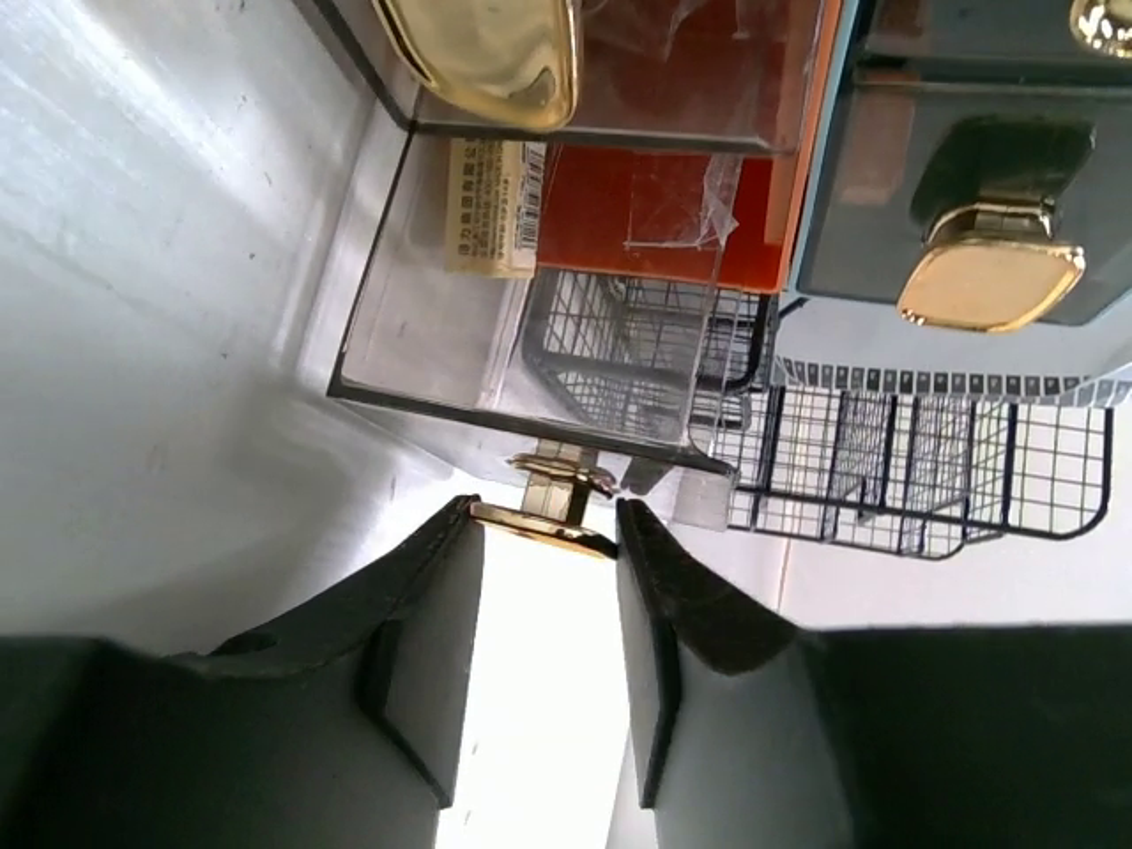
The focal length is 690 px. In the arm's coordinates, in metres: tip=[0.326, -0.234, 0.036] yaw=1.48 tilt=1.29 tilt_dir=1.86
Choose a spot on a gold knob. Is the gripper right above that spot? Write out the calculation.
Gold knob: at (993, 273)
Where the gripper would land: (405, 484)
Gap right in the picture: about 0.031 m
Gap up in the picture: about 0.050 m
Picture right, in the arm's axes = (cos(yaw), sin(yaw)) = (cos(1.48), sin(1.48)) = (0.091, 0.996)
Picture up, in the arm's axes = (-sin(yaw), cos(yaw)) = (-0.996, 0.091)
Move = gap right * picture right + gap up * picture up = 0.031 * (0.091, 0.996) + 0.050 * (-0.996, 0.091) = (-0.047, 0.035) m
Target = tip + move = (0.326, -0.234) + (-0.047, 0.035) = (0.279, -0.199) m
Length of the move = sqrt((-0.047)^2 + 0.035^2) = 0.059 m
Lined up (within 0.02 m)? 0.059 >= 0.02, so no
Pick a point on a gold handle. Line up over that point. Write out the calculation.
Gold handle: at (1102, 36)
Where the gripper would land: (405, 484)
Gap right in the picture: about -0.008 m (measured in the arm's xy plane; from this camera angle, the point appears right of the landing spot)
Gap up in the picture: about 0.089 m
Picture right, in the arm's axes = (cos(yaw), sin(yaw)) = (cos(1.48), sin(1.48)) = (0.091, 0.996)
Picture up, in the arm's axes = (-sin(yaw), cos(yaw)) = (-0.996, 0.091)
Move = gap right * picture right + gap up * picture up = -0.008 * (0.091, 0.996) + 0.089 * (-0.996, 0.091) = (-0.089, 0.000) m
Target = tip + move = (0.326, -0.234) + (-0.089, 0.000) = (0.237, -0.234) m
Length of the move = sqrt((-0.089)^2 + 0.000^2) = 0.089 m
Lined up already (within 0.02 m)? 0.089 >= 0.02, so no
